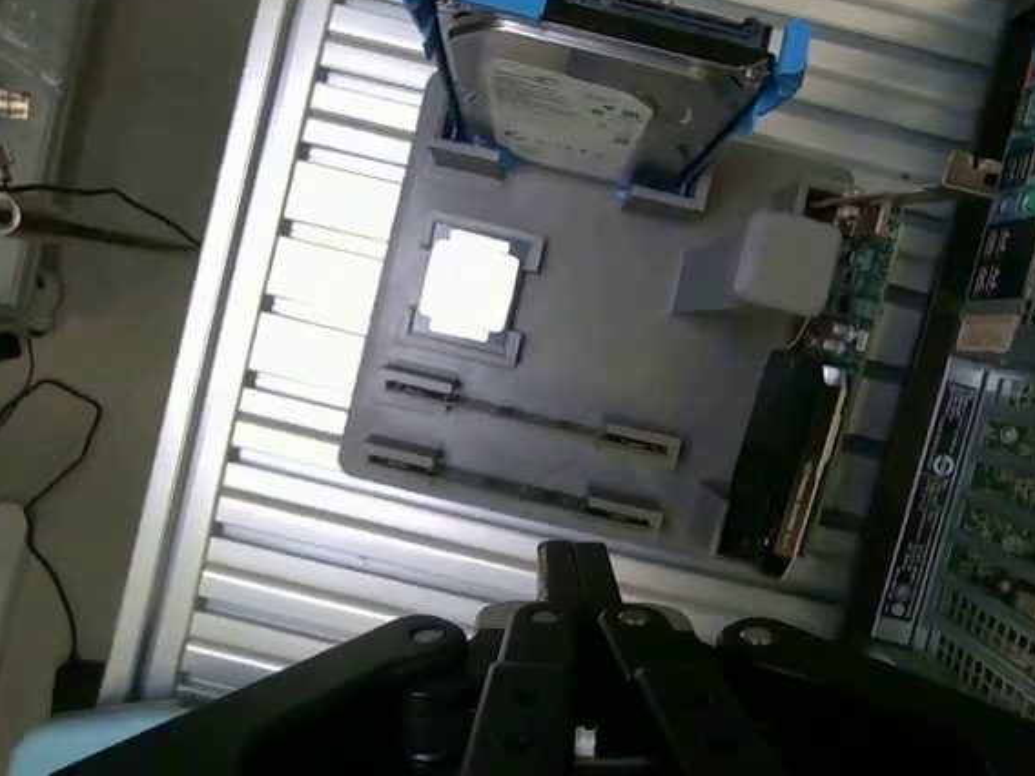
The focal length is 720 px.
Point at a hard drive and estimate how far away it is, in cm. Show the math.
Location: (602, 95)
Opposite edges: (445, 41), (738, 114)
Span in the image = √((738 − 445)² + (114 − 41)²) = 302 px
Real span ≈ 9.7 cm
Distance from the camera = focal length × real span / span in the image = 720 × 9.7 / 302 = 23.1 cm
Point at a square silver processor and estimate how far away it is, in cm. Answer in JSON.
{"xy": [469, 286], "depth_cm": 34.2}
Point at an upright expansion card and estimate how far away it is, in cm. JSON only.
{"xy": [813, 430], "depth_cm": 28.3}
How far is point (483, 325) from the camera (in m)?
0.342
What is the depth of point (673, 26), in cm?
20.6
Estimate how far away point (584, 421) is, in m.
0.356
